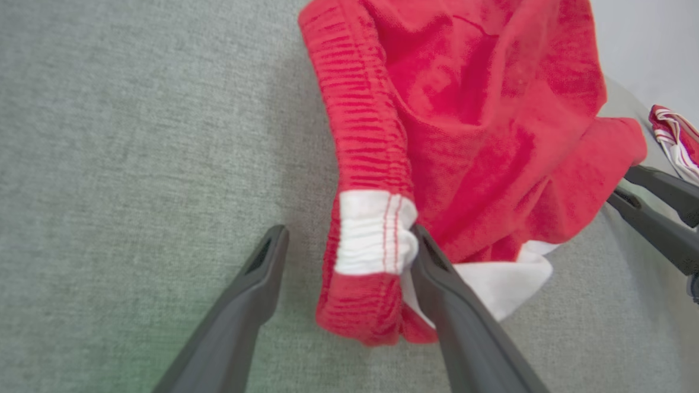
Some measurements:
<question>What's the depth to point x=115, y=48?
A. 9.8 cm
B. 18.8 cm
C. 68.5 cm
D. 35.9 cm</question>
<answer>A</answer>
<question>What's the depth to point x=294, y=201?
A. 10.8 cm
B. 5.2 cm</question>
<answer>A</answer>
<question>What's the depth to point x=296, y=328?
A. 18.4 cm
B. 9.5 cm
C. 35.4 cm</question>
<answer>B</answer>
<question>What's the depth to point x=121, y=258?
A. 2.7 cm
B. 5.6 cm
C. 3.9 cm
D. 8.0 cm</question>
<answer>D</answer>
<question>What's the depth to point x=366, y=91?
A. 4.4 cm
B. 14.0 cm
C. 7.9 cm</question>
<answer>C</answer>
<question>What's the depth to point x=144, y=20?
A. 10.8 cm
B. 4.0 cm
C. 2.4 cm
D. 6.5 cm</question>
<answer>A</answer>
<question>What is the Euclidean distance between point x=121, y=258 and point x=115, y=48?
A. 4.1 cm
B. 7.7 cm</question>
<answer>B</answer>
